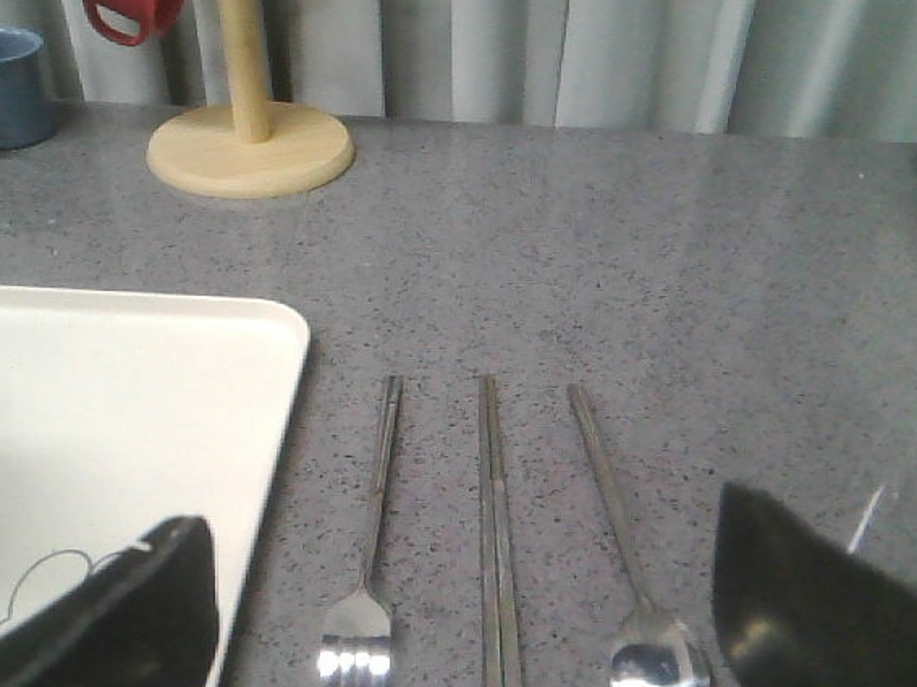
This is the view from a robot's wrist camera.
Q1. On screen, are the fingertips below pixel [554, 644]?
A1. No

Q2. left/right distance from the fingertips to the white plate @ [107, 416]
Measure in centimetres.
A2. 16.8 centimeters to the left

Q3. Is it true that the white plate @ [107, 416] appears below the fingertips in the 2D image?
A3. No

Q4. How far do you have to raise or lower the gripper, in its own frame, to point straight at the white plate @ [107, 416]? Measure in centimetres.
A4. 9.0 centimeters down

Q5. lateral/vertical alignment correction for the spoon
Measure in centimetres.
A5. 6.9 centimeters to the right, 13.9 centimeters down

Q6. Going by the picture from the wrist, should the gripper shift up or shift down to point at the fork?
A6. Down

